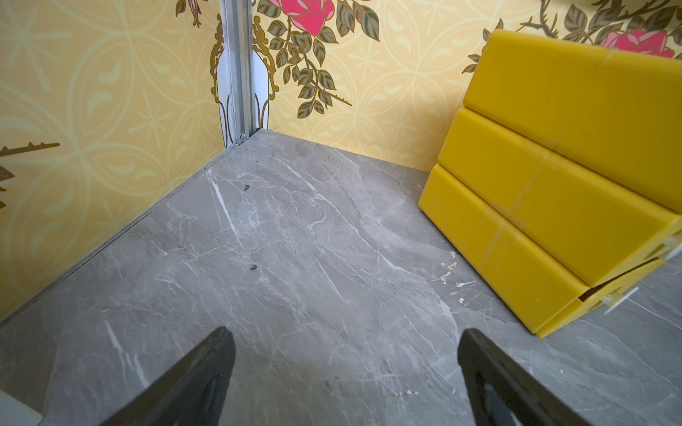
> Lateral offset, tool tip to the pulled-out yellow plastic drawer near [602, 228]?
[1] 0.20 m to the right
[2] 0.20 m to the left
[1] 0.20 m to the right
> would 0.2 m of forward travel leave the gripper short of the pulled-out yellow plastic drawer near [602, 228]
[1] Yes
[2] No
[2] No
